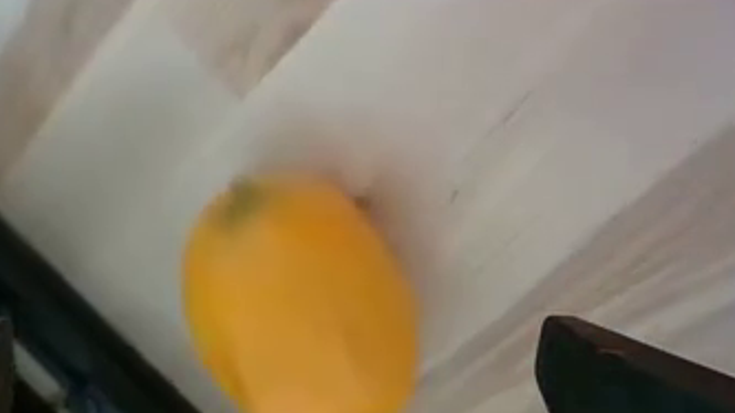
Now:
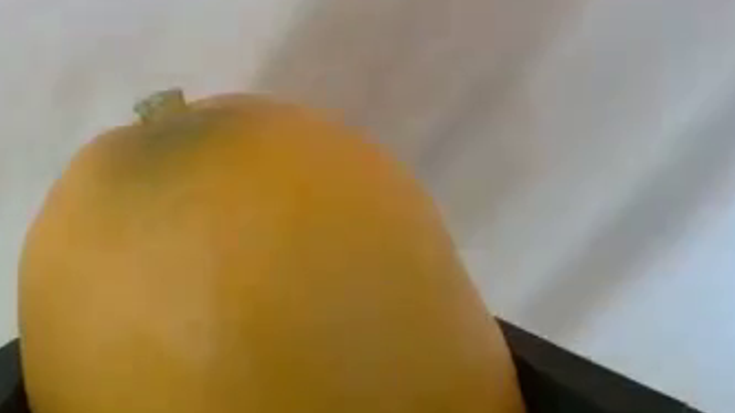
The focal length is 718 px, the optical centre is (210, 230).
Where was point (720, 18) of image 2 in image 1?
out of view
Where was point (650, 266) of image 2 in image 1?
out of view
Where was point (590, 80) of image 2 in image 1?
out of view
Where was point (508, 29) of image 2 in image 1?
out of view
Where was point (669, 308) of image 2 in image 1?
out of view
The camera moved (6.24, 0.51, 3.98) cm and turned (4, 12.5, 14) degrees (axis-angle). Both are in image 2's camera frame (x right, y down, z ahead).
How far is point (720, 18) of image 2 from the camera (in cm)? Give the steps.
Match in image 1: out of view, so can't triangulate
Estimated depth ≈ 15.4 cm
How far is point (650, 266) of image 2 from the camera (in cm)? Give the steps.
Match in image 1: out of view, so can't triangulate
Estimated depth ≈ 17.8 cm
